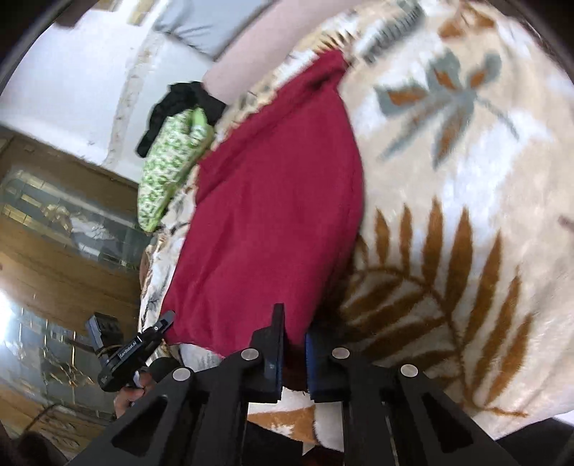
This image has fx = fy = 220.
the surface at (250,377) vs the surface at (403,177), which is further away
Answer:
surface at (403,177)
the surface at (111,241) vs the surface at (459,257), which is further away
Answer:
surface at (111,241)
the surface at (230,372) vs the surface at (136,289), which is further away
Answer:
surface at (136,289)
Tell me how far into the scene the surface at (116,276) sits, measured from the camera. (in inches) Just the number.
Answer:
39.7
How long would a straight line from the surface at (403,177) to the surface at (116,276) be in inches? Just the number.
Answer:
55.6
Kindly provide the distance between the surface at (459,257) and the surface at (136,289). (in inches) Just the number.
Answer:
55.6
